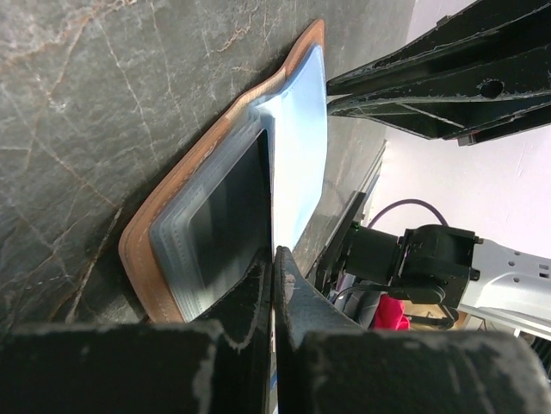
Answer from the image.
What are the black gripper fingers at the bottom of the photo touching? a thin, pale blue-white flap
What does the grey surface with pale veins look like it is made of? marble or marble-look stone
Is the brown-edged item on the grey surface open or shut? It is open, with a pale flap lifted up from it.
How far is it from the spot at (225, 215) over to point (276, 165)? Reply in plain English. That's roughly 39 millimetres.
